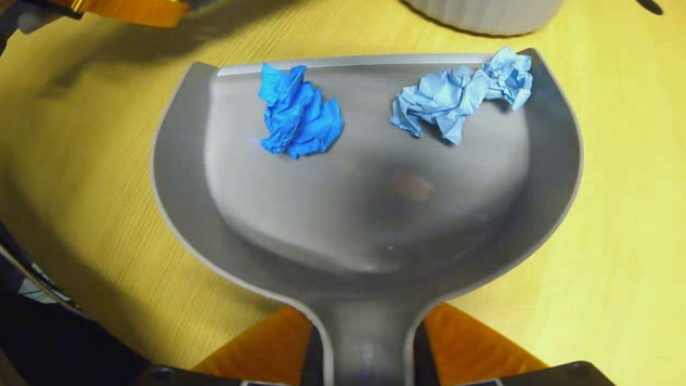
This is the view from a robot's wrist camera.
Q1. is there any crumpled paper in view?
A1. yes, there is

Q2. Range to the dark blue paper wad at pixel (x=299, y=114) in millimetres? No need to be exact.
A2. In this image, the depth of the dark blue paper wad at pixel (x=299, y=114) is roughly 184 millimeters.

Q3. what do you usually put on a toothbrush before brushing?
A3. toothpaste

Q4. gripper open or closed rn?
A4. It looks closed around the handle, with an orange finger on each side.

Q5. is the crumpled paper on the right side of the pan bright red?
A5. No, the crumpled paper on the right is light blue.

